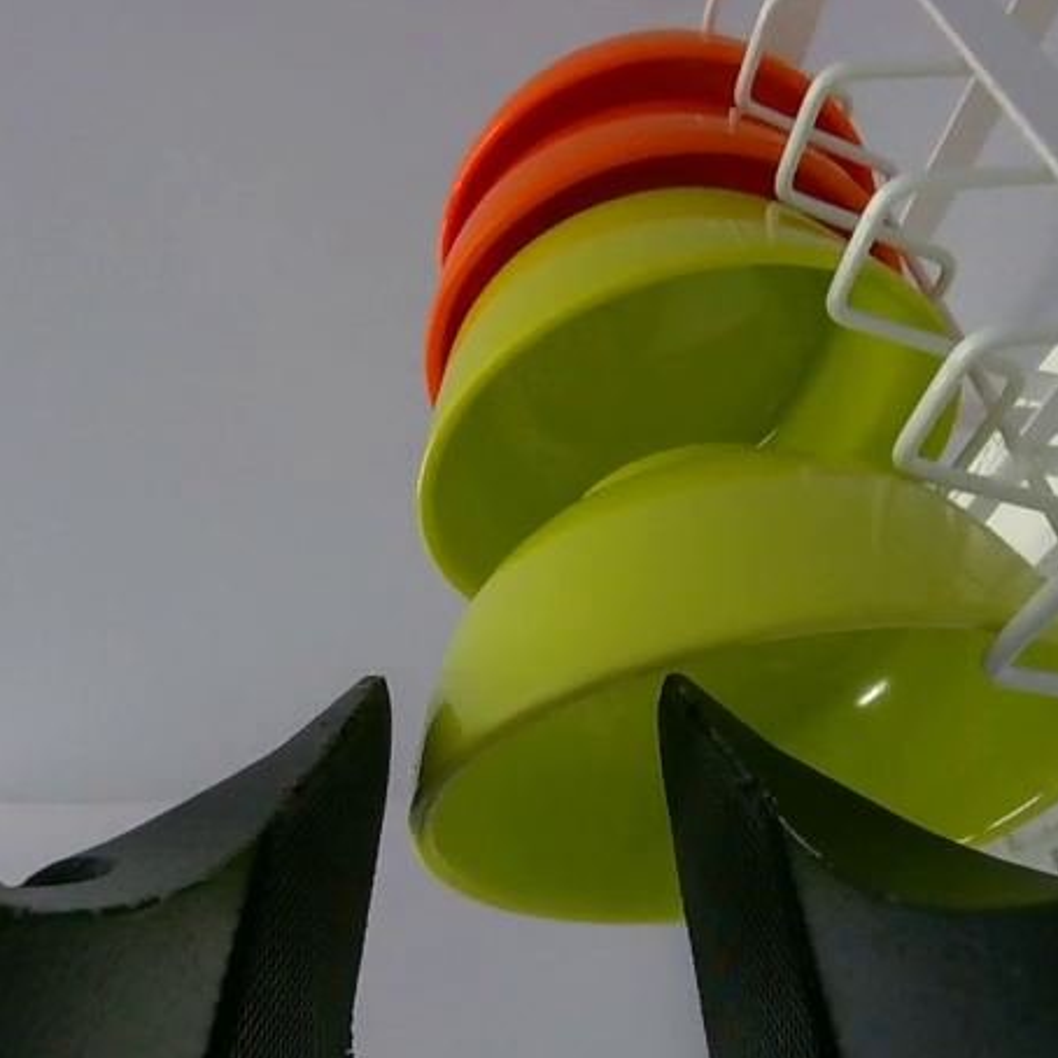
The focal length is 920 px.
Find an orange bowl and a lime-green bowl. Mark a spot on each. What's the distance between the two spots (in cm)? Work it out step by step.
Orange bowl: pixel (681, 71), depth: about 21.3 cm
Lime-green bowl: pixel (830, 600), depth: about 11.2 cm
Offset across the image: about 12.1 cm
Depth offset = 21.3 - 11.2 = 10.1 cm
Straight-line distance = sqrt(offset across the image^2 + depth offset^2) = sqrt(12.1^2 + 10.1^2) = 15.8 cm
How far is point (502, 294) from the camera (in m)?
0.187
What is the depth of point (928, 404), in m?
0.139
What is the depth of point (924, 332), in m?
0.174
